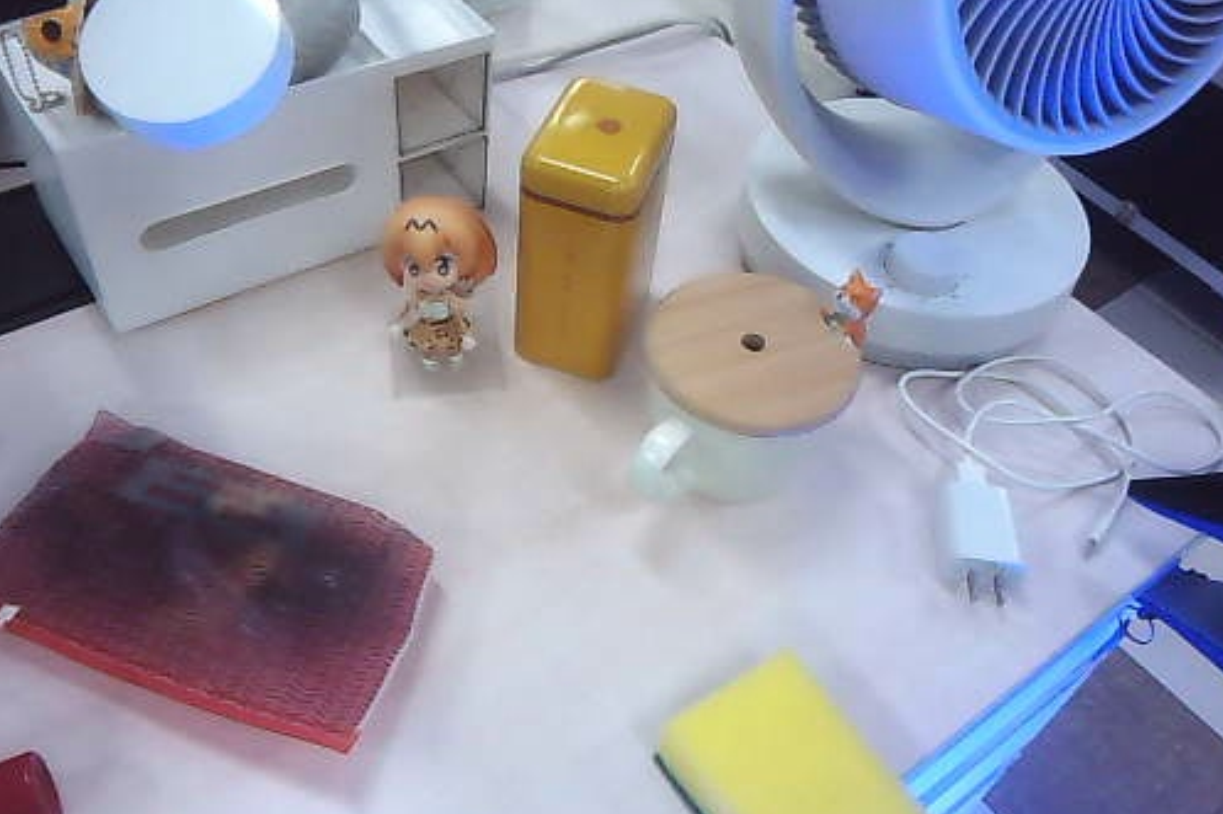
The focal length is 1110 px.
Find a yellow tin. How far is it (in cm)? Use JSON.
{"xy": [594, 165], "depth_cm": 52.6}
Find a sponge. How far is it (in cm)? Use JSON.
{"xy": [808, 810], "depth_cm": 43.8}
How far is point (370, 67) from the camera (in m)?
0.584
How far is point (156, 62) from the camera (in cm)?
34.8
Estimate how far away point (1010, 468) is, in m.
0.603
